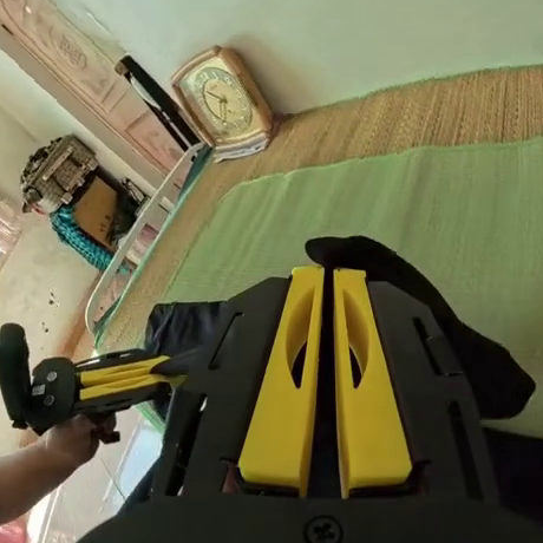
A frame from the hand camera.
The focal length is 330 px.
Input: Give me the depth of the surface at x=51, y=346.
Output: 269.7 cm
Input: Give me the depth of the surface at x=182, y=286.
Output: 85.9 cm
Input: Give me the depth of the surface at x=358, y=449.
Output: 6.1 cm
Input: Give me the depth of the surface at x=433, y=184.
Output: 49.5 cm
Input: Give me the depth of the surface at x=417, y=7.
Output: 51.5 cm
